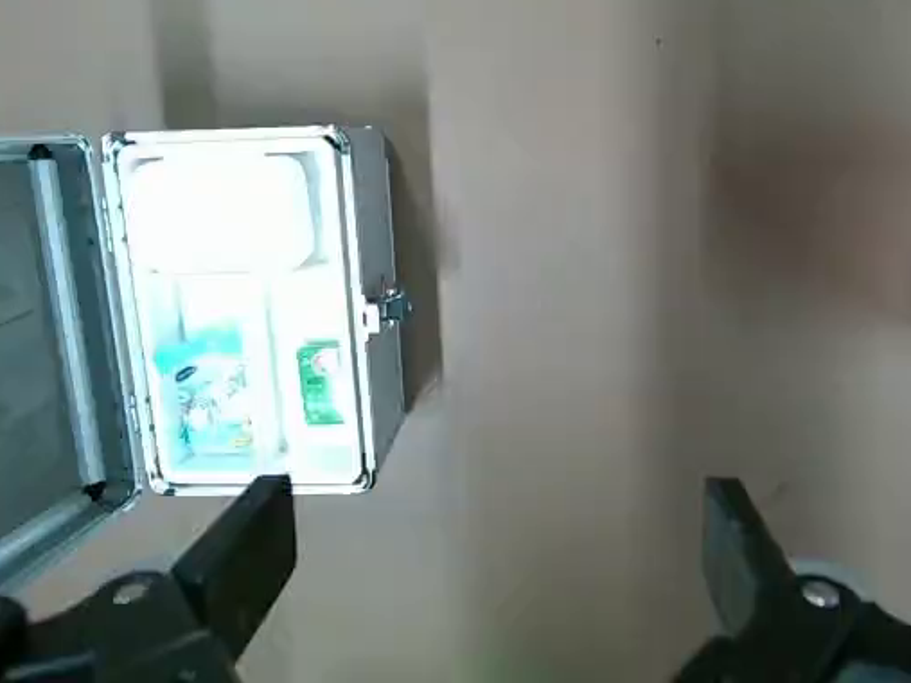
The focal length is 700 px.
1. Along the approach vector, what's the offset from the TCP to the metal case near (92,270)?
The forward offset of the metal case near (92,270) from the gripper's fingertips along the approach axis is 0.297 m.
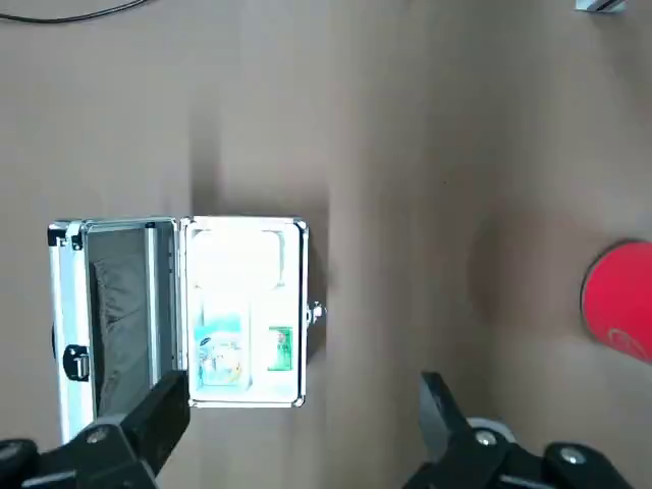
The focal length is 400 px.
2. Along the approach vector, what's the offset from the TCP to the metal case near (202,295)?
The forward offset of the metal case near (202,295) from the gripper's fingertips along the approach axis is 0.377 m.
